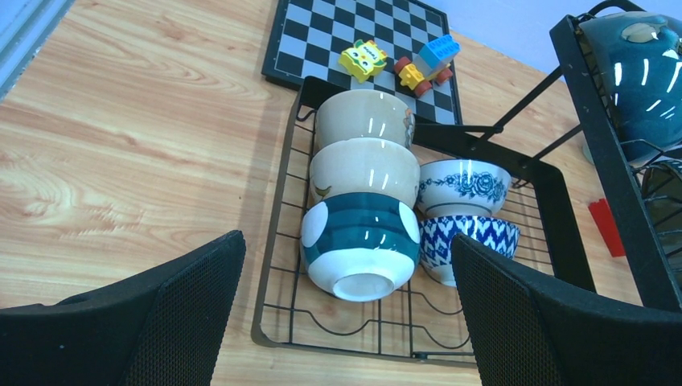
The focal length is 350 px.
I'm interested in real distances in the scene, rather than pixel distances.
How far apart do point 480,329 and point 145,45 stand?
1.560 ft

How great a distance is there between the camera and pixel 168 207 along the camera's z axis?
0.345m

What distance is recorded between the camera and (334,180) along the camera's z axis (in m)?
0.320

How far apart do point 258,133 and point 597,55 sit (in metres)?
0.339

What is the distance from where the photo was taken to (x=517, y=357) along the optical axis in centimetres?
9.1

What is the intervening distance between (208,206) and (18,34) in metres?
0.297

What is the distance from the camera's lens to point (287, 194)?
40.2 cm

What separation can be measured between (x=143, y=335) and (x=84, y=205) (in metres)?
0.310

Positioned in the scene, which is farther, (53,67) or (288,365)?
(53,67)

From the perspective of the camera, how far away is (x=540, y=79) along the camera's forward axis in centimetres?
76.9

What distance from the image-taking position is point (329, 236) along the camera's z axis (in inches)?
11.23

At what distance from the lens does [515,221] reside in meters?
0.519

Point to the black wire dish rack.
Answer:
[563,225]

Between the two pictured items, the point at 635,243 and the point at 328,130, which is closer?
the point at 635,243

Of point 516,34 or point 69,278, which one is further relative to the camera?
point 516,34

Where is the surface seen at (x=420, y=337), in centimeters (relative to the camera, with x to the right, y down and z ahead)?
(8.0, 15.5, 38.1)

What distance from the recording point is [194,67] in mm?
430

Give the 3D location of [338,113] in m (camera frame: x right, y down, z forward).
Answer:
(-0.009, -0.085, 0.357)
